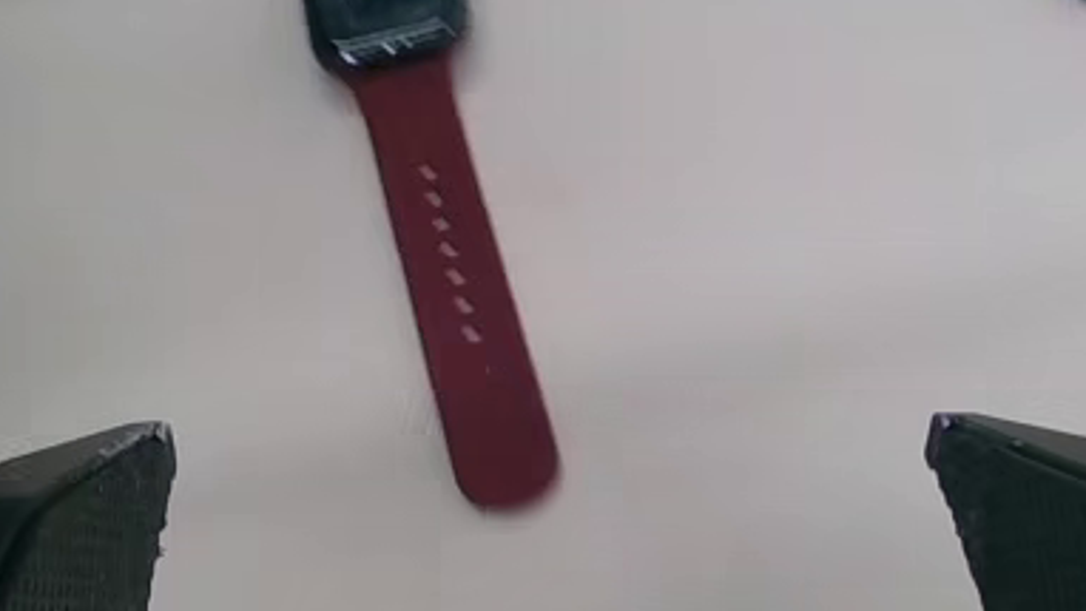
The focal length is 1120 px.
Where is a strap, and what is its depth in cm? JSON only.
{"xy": [487, 393], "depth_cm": 22.5}
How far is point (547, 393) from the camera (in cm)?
22.7
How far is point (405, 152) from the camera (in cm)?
24.7
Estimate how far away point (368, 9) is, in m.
0.250
